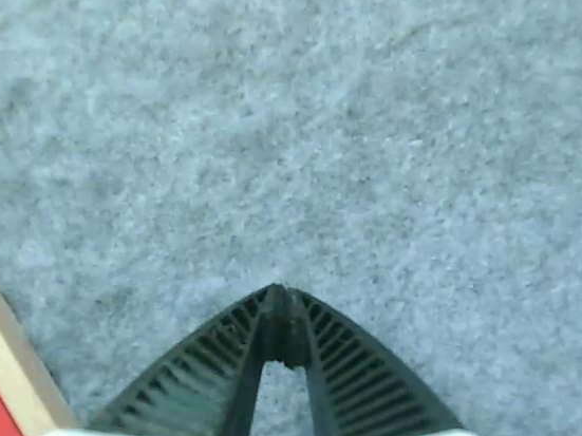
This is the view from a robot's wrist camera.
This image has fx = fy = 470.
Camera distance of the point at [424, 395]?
3.4in
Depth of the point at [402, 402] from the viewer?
3.4in
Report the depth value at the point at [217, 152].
5.6in
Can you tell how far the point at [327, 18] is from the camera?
5.4in
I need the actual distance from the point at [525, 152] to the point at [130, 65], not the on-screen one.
4.7in
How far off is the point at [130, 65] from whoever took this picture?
5.9in
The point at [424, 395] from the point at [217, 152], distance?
3.5in
